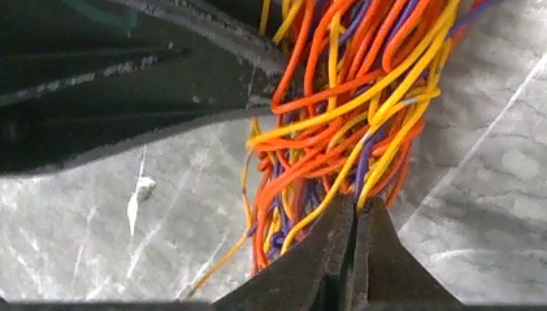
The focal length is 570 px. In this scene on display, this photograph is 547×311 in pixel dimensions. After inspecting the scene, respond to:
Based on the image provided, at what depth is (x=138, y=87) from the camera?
0.148m

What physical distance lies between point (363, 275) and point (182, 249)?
165mm

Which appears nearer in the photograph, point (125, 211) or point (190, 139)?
point (190, 139)

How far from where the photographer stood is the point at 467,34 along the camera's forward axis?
0.475 ft

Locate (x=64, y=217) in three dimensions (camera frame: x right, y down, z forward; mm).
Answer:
(-103, 31, 309)

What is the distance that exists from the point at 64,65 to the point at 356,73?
6.8 cm

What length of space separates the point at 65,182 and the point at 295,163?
7.44 inches

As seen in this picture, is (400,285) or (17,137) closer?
(400,285)

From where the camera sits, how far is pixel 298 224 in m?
0.154

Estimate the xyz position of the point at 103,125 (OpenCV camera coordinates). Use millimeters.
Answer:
(-42, -8, 154)

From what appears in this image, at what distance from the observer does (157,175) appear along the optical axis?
249mm

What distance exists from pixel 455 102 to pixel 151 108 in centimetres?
8.1

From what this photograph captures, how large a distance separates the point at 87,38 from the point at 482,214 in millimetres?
108

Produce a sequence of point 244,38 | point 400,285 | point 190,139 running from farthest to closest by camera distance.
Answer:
1. point 190,139
2. point 244,38
3. point 400,285

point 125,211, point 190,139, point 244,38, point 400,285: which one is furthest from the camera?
point 125,211

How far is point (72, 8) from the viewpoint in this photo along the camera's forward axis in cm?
13.1

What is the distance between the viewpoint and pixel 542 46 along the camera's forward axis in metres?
0.131

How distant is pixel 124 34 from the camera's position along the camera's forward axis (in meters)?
0.136

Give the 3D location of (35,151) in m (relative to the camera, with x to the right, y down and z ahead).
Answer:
(-0.057, -0.001, 0.152)

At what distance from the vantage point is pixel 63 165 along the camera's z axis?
152mm

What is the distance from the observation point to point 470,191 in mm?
150

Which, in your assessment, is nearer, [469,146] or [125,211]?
[469,146]

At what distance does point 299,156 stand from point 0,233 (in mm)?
271
